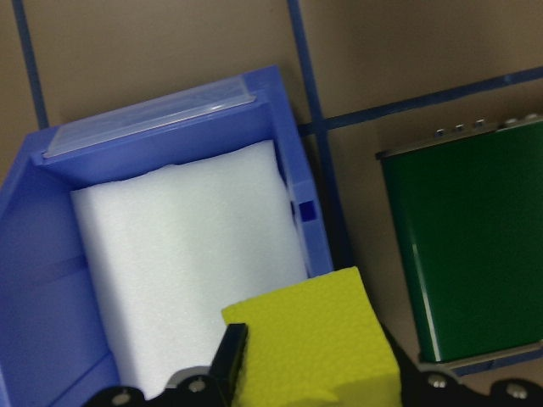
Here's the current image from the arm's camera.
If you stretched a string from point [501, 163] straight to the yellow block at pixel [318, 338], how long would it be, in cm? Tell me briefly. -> From point [501, 163] to the yellow block at pixel [318, 338] it is 20.1 cm.
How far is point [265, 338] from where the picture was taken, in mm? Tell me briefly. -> The distance from the camera to point [265, 338] is 136 mm.
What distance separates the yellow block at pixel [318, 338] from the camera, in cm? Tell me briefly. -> From the viewpoint of this photo, the yellow block at pixel [318, 338] is 13.2 cm away.
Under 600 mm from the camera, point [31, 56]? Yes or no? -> Yes.
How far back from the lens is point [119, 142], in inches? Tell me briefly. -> Point [119, 142] is at a depth of 11.4 in.
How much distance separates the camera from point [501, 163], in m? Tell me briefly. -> Point [501, 163] sits 0.260 m from the camera.
